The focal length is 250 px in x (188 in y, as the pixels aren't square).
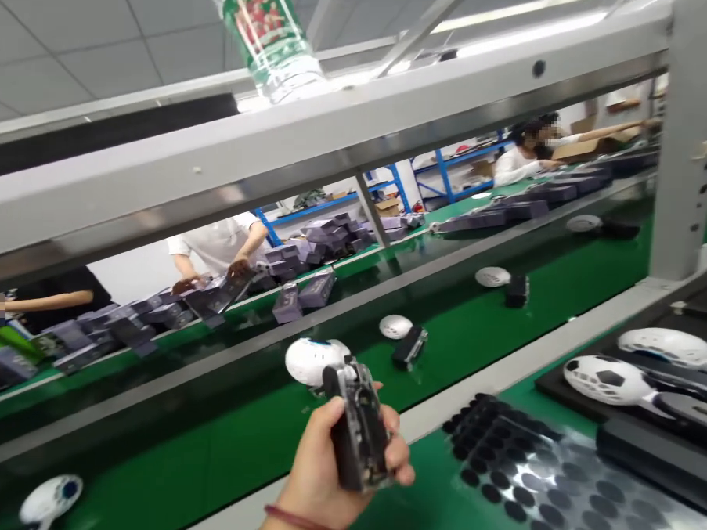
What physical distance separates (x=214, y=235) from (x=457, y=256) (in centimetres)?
104.4

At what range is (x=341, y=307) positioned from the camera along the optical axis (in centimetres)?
79.8

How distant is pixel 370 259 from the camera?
133.6 centimetres

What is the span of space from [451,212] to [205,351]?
168.6cm

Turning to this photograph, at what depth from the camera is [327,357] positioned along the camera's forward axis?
9.91 inches

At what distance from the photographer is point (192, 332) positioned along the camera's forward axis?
0.88 meters

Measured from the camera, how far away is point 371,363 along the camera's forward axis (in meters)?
0.47

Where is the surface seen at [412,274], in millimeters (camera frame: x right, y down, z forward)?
(189, 46, 900)

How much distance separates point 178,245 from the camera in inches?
41.33

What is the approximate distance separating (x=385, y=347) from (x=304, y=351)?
0.29 meters

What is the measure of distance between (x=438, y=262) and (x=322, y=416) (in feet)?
2.68

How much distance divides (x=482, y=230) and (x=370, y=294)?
71.4cm

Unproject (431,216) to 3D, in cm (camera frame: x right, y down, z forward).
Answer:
(44.4, -38.4, 162.7)

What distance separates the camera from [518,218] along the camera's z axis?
45.61 inches

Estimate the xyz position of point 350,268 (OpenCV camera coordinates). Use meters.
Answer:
(-0.026, 0.025, 1.171)

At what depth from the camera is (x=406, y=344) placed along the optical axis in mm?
474

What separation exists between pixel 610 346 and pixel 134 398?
3.052ft

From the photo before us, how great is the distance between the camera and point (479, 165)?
4.52m
